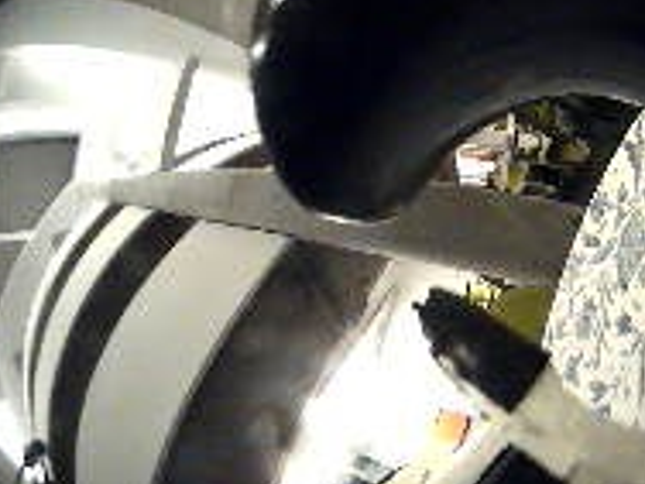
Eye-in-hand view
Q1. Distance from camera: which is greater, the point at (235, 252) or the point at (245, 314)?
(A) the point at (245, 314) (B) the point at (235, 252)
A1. (B) the point at (235, 252)

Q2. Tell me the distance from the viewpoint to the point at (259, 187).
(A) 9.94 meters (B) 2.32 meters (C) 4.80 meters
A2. (B) 2.32 meters

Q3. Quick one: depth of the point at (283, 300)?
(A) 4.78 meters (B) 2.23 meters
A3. (B) 2.23 meters

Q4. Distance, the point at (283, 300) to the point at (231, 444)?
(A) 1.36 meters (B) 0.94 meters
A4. (A) 1.36 meters

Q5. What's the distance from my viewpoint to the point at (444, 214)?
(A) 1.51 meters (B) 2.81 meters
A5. (A) 1.51 meters

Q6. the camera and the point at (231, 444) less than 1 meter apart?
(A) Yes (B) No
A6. (B) No

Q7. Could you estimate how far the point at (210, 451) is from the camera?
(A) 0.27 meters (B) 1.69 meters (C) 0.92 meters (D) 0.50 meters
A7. (B) 1.69 meters

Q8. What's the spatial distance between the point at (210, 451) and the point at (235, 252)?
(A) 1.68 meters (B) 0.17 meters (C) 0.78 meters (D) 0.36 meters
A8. (A) 1.68 meters

